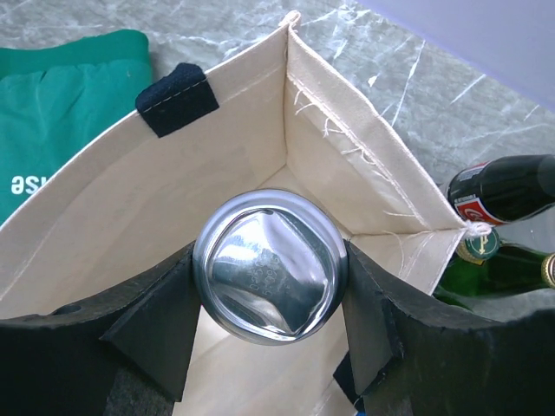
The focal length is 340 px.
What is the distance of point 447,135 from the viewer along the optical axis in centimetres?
44.0

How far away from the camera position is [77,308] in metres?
0.08

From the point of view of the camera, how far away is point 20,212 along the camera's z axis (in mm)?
160

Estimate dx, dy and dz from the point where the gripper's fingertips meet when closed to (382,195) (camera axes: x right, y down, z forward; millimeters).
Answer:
(63, -25, 52)

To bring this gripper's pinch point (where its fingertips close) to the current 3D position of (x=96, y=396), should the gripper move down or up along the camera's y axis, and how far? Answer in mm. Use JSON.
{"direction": "down", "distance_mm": 19}

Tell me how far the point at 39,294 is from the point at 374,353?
0.21m

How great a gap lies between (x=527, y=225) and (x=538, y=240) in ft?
0.07

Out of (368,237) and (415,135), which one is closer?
(368,237)

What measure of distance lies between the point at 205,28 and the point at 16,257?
383 mm

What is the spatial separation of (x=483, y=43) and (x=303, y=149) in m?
0.34

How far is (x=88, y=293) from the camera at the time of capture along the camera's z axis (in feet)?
0.85

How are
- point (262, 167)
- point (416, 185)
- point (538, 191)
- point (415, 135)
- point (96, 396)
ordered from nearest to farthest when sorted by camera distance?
point (96, 396)
point (416, 185)
point (538, 191)
point (262, 167)
point (415, 135)

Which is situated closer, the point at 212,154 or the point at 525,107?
the point at 212,154

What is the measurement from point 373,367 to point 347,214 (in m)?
0.25

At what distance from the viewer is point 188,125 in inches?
7.59

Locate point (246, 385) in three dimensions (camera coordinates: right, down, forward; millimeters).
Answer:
(-32, 152, 288)

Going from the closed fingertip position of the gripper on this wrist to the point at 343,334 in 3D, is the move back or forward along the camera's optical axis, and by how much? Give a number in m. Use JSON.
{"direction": "forward", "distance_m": 0.049}

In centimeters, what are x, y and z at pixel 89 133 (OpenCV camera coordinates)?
(-21.1, -7.8, 36.7)

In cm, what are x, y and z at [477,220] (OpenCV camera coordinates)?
(16.9, 1.3, 29.7)

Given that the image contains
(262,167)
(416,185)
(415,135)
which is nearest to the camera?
(416,185)

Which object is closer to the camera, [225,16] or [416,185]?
[416,185]

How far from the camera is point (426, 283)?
0.16 meters

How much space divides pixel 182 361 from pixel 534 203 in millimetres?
261

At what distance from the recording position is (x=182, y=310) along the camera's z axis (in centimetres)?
10.9

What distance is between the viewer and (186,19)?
0.45 metres

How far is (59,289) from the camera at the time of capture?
21.7 cm

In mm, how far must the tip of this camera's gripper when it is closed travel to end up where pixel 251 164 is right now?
181
